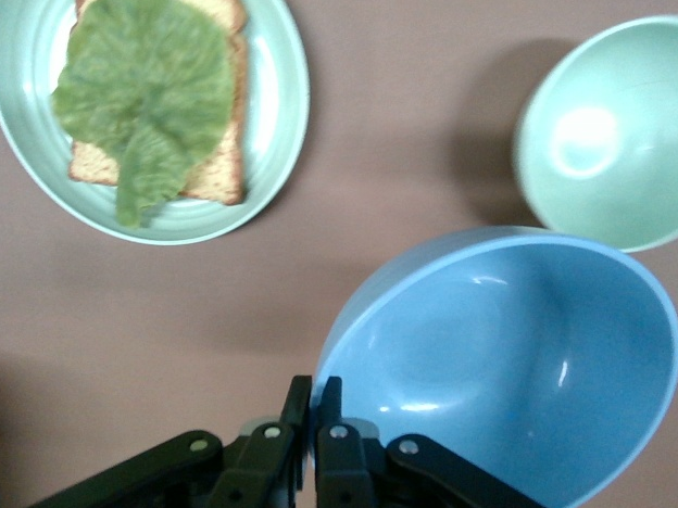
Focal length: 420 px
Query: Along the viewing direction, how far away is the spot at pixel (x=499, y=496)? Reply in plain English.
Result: The depth is 0.091 meters.
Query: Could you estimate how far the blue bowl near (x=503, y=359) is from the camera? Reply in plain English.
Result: About 0.192 meters.
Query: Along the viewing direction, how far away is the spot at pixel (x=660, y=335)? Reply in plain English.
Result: Looks like 0.141 meters.
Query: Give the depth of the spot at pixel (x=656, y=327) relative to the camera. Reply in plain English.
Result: The spot at pixel (x=656, y=327) sits about 0.140 meters away.
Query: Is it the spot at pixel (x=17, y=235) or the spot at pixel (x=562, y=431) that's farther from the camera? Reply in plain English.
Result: The spot at pixel (x=17, y=235) lies farther out.
